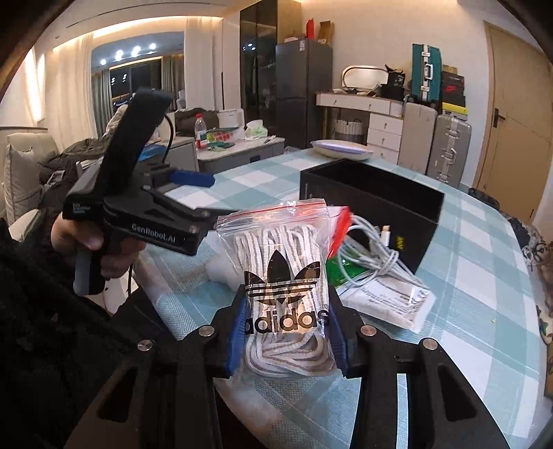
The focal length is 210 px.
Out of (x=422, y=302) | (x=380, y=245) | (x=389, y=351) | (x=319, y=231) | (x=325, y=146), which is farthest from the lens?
(x=325, y=146)

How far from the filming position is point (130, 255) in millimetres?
159

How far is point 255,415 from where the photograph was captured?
4.20 inches

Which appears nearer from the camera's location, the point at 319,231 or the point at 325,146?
the point at 319,231

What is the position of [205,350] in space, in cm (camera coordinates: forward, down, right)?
(6.7, 4.1, -3.0)

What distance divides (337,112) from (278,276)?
2668 millimetres

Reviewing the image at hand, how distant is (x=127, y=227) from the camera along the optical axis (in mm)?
115

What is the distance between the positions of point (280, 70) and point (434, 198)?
2.683m

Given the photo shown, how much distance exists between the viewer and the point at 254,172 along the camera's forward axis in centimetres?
47.3

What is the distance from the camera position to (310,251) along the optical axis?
0.385 ft

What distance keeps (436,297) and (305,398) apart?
0.174m

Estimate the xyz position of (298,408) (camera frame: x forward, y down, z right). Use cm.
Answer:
(11.2, 11.7, 0.8)

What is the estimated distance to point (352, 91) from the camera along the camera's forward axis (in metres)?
1.758

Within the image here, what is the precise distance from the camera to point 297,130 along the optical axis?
2318mm

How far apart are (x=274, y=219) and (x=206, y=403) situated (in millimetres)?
103

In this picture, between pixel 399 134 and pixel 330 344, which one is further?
pixel 399 134

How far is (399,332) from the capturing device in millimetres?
159

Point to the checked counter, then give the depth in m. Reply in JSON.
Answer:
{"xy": [466, 276], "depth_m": 0.207}
